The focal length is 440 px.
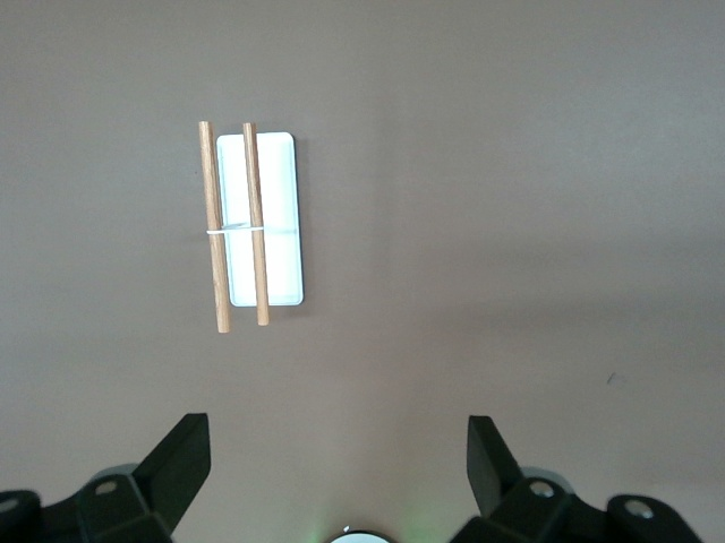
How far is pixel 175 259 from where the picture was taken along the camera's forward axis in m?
0.64

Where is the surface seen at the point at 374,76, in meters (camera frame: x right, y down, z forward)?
(0.011, -0.268, 0.584)

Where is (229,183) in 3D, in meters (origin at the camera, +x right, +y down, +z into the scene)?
(-0.189, -0.129, 0.608)

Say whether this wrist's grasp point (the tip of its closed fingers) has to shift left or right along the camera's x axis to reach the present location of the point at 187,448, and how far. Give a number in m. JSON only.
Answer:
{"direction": "left", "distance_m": 0.044}

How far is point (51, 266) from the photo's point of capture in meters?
0.65

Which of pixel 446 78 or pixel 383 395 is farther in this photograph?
pixel 383 395

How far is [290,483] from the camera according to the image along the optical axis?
68.8 cm

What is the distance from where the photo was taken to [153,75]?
596mm

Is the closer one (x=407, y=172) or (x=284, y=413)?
(x=407, y=172)

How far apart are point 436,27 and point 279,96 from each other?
0.744 feet

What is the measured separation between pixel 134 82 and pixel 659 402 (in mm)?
879

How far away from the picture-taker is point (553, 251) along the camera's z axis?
612mm

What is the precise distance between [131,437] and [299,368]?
0.30m

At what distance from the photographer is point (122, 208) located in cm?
62.7

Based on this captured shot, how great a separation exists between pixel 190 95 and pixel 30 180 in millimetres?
269

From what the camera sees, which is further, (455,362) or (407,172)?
(455,362)

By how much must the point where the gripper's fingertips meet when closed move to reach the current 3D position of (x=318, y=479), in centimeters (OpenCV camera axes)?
(-6.4, 25.5, 52.0)

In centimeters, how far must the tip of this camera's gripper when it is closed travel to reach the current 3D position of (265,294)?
40.7

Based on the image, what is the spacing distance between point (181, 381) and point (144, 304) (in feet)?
0.42

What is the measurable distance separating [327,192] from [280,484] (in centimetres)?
45.9

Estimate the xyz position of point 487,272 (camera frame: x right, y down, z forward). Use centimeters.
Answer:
(17.2, -0.6, 62.0)

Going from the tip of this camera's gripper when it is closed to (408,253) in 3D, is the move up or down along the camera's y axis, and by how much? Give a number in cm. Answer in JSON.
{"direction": "up", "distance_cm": 9.4}

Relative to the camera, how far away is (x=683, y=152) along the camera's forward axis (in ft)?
1.91

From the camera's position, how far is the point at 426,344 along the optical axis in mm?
641

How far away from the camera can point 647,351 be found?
0.63 meters
